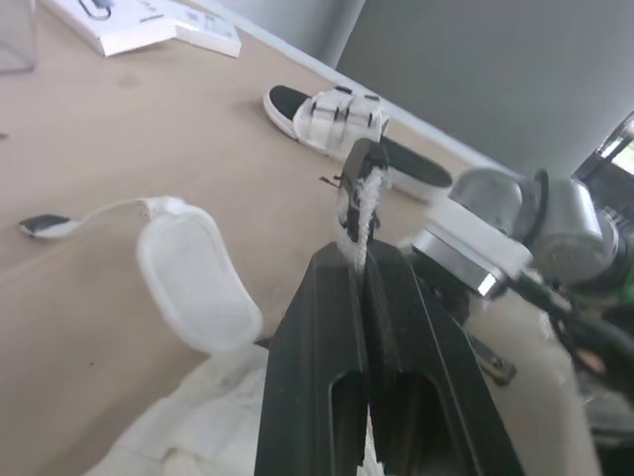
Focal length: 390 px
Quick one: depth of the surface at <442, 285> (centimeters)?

It's 23.6 cm away.

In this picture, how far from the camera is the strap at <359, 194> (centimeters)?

Estimated at 7.8 cm.

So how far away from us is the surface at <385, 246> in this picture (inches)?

The depth is 3.1 in.

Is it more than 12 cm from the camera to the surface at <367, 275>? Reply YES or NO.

NO

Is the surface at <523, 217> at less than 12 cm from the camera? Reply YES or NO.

NO

